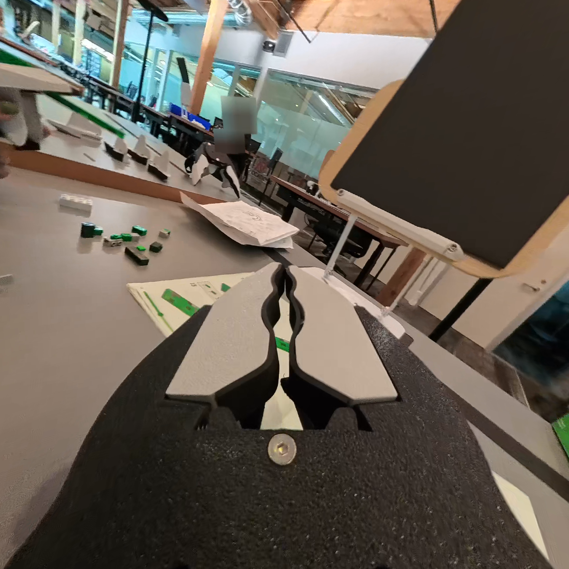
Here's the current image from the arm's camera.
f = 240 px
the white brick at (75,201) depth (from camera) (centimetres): 32
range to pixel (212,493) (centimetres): 4
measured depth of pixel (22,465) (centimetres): 11
